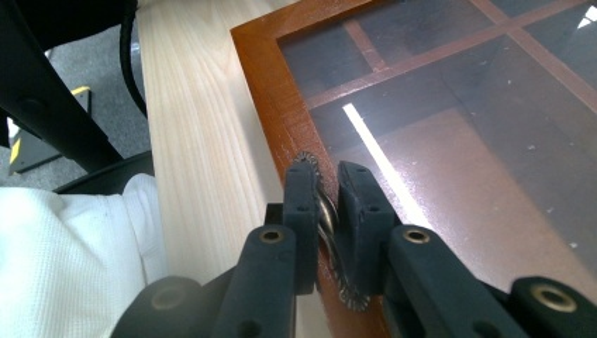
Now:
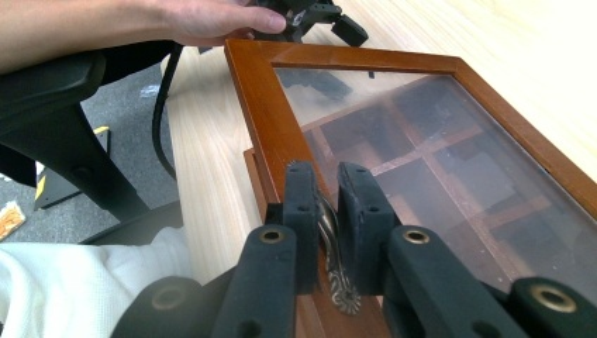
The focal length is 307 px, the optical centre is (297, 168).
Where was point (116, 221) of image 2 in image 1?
hidden
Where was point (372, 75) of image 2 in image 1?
out of view
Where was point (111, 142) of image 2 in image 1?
[92, 104]
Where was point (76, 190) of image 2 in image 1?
[55, 153]
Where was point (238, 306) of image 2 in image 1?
on the gripper
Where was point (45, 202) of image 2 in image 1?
[21, 166]
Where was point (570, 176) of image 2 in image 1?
out of view
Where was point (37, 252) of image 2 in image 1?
out of view
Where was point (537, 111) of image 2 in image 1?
out of view
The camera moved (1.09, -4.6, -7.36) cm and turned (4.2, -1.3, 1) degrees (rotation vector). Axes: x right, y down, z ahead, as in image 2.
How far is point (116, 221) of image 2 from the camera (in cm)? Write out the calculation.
Same point in image 1: hidden, so can't triangulate
Depth by eye ≈ 119.6 cm
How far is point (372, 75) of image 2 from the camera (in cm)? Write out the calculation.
Same point in image 1: out of view, so can't triangulate
Depth by eye ≈ 24.8 cm
